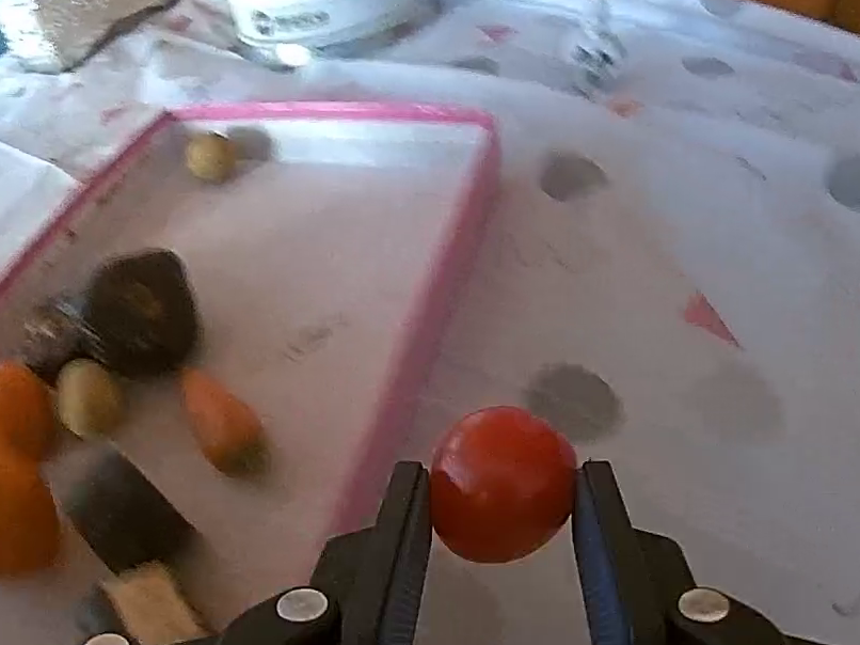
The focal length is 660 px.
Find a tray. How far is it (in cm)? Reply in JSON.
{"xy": [328, 265], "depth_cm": 25.3}
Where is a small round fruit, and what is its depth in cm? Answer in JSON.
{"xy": [90, 399], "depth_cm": 18.7}
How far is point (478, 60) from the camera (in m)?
0.38
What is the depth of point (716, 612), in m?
0.07
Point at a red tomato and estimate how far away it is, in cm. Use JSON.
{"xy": [499, 467], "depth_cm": 11.5}
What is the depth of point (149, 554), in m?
0.15
